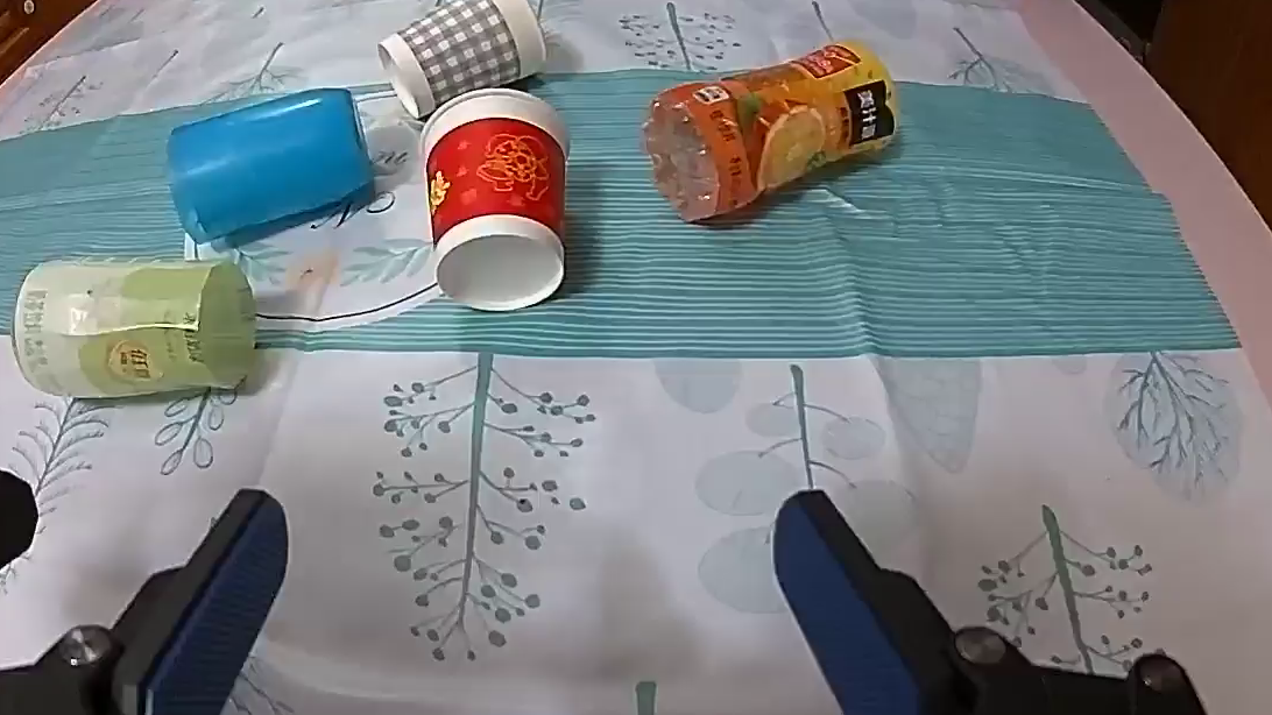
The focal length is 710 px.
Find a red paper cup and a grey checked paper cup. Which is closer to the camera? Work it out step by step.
Red paper cup: pixel (496, 207), depth ≈ 27.7 cm
Grey checked paper cup: pixel (465, 44), depth ≈ 38.9 cm
Comparison: 27.7 < 38.9
Answer: red paper cup
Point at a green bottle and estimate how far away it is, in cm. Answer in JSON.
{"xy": [133, 326], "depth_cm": 25.8}
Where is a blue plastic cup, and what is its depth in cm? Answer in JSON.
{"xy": [263, 175], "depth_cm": 33.5}
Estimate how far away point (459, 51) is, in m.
0.39
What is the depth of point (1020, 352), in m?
0.26
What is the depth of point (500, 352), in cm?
29.6
